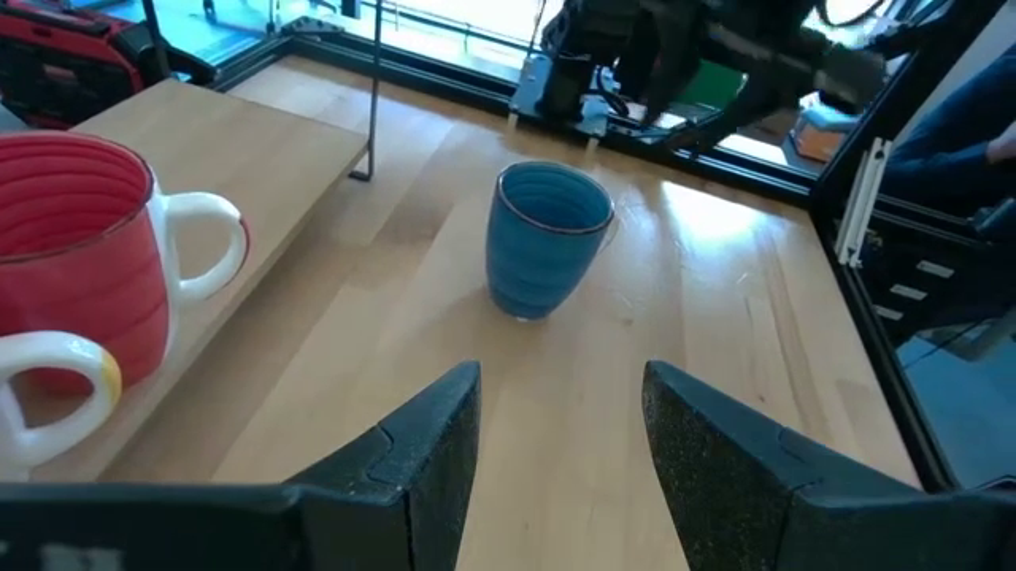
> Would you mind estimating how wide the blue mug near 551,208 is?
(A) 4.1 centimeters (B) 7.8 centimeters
(B) 7.8 centimeters
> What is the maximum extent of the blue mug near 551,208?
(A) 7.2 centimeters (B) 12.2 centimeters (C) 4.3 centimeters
(B) 12.2 centimeters
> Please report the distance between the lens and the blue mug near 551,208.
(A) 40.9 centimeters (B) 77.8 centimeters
(A) 40.9 centimeters
